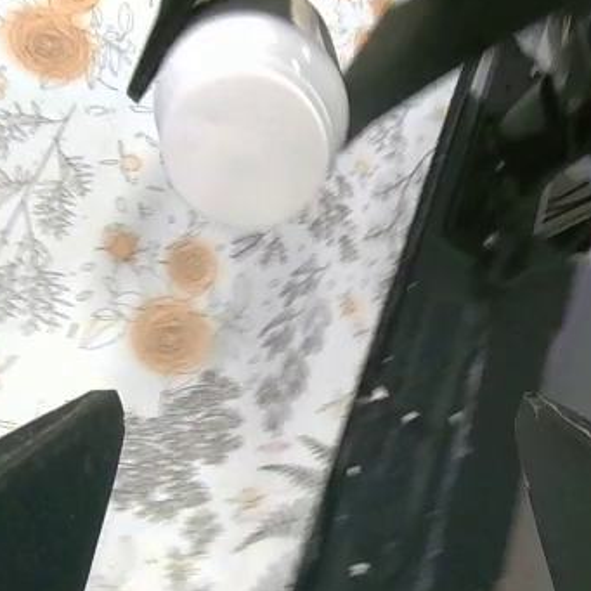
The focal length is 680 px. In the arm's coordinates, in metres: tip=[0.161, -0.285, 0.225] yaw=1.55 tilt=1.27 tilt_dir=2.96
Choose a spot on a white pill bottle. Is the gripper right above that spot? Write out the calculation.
White pill bottle: at (248, 87)
Where the gripper would land: (124, 498)
Gap right in the picture ≈ -0.026 m, ignoring height (the point only appears right of the landing spot because of the viewpoint)
Gap up in the picture ≈ 0.065 m
Picture right, in the arm's axes = (cos(yaw), sin(yaw)) = (cos(1.55), sin(1.55)) = (0.021, 1.000)
Picture up, in the arm's axes = (-sin(yaw), cos(yaw)) = (-1.000, 0.021)
Move = gap right × picture right + gap up × picture up = -0.026 × (0.021, 1.000) + 0.065 × (-1.000, 0.021) = (-0.066, -0.025) m
New position = tip + move = (0.161, -0.285) + (-0.066, -0.025) = (0.095, -0.310) m
Length of the move = √((-0.066)² + (-0.025)²) = 0.071 m
Lined up (within 0.02 m)? 0.071 ≥ 0.02, so no
